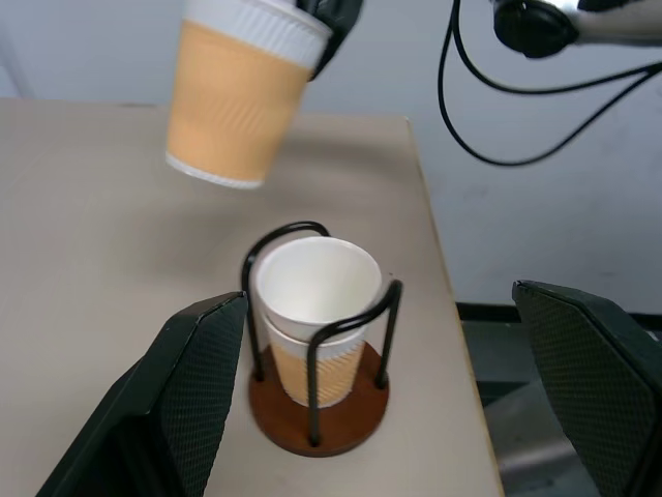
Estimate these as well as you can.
### What's the camera depth reading for the point at 280,65?
20.4 cm

### What depth does the camera see the point at 6,292 at?
34.7 cm

### Estimate depth: the point at 309,415.
23.4 cm

### need distance the point at 268,99 to the point at 6,292
30.3 cm

### Find the distance between the point at 309,415 and the point at 280,65.
19.1 cm

### What is the distance between the camera and the point at 263,374?
28.8 cm

